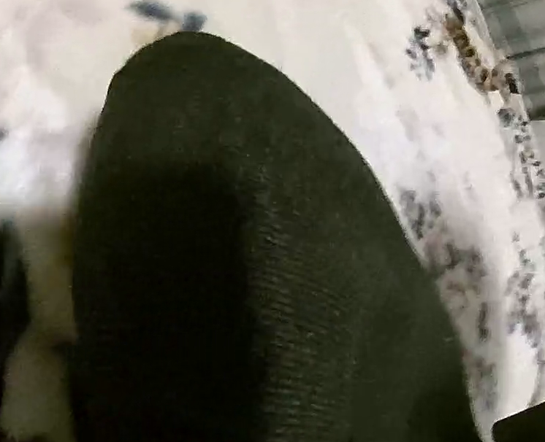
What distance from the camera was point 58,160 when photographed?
11.6 cm

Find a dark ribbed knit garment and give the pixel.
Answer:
[229,286]

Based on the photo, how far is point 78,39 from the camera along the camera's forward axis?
129 mm

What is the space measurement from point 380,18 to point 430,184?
0.156 m

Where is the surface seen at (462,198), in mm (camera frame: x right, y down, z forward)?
(180, -29, 404)

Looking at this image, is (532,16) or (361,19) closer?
(361,19)

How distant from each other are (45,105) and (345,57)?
0.212 m

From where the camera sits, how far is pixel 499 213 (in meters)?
0.517

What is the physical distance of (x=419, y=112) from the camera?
366 mm

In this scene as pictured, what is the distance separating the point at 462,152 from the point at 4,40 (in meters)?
0.435

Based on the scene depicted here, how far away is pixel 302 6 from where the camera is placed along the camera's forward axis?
256 millimetres

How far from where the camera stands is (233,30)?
194mm

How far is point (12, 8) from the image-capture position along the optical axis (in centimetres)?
11.1

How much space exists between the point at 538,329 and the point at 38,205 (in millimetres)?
714

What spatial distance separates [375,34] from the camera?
1.116ft

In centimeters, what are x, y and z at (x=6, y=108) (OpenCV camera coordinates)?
(-7.2, -3.5, 10.7)

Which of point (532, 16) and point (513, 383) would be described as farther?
point (532, 16)

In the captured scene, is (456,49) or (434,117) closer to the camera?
(434,117)
